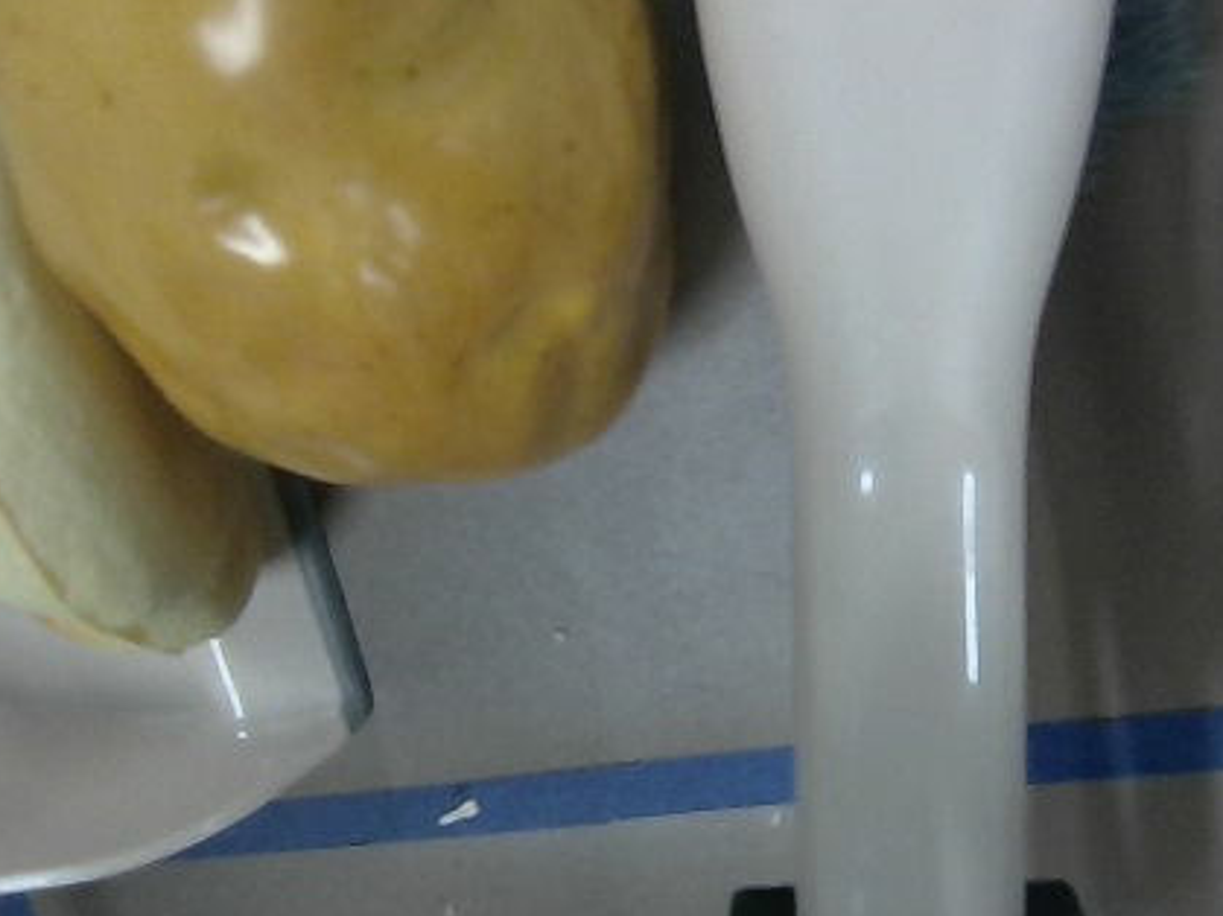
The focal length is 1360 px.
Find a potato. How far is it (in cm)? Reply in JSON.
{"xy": [316, 27], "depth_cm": 12.2}
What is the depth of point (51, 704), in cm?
22.6
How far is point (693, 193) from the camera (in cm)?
17.6
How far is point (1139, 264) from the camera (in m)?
0.168
